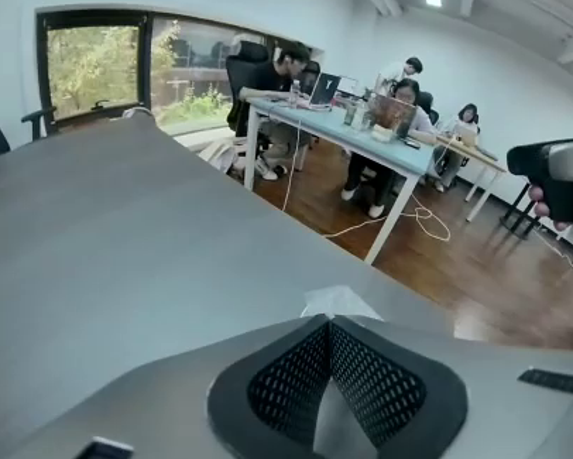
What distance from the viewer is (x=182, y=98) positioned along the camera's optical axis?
1883 millimetres

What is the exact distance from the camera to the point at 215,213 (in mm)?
394

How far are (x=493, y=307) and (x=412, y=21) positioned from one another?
4.231 meters

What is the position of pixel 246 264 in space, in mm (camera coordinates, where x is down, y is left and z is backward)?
(52, 60, -320)

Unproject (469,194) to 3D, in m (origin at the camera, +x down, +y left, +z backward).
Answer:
(-0.487, -2.740, -2.447)

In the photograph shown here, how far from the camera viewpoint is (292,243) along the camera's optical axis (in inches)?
14.29

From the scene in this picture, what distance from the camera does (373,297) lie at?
0.296 metres

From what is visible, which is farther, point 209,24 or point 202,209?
point 209,24

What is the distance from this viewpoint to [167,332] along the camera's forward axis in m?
0.230

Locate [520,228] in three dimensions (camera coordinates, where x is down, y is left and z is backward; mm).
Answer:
(85, -3484, -2055)

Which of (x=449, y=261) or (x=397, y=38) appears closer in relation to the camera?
(x=449, y=261)

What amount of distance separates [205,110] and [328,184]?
5.278 ft

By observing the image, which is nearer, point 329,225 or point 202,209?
point 202,209

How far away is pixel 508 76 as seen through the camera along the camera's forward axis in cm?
163.5

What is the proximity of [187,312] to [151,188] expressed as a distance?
295 millimetres

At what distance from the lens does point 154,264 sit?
0.293m

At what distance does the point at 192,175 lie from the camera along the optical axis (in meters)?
0.477

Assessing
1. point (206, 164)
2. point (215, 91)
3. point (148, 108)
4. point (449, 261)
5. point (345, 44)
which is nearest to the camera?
point (206, 164)

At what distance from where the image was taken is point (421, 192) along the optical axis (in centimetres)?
230.7

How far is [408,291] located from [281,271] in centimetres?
20.8

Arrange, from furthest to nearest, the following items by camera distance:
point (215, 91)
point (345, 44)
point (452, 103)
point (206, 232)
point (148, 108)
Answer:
point (345, 44) → point (452, 103) → point (215, 91) → point (148, 108) → point (206, 232)

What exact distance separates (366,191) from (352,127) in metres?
1.138

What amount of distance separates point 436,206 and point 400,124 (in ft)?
5.370
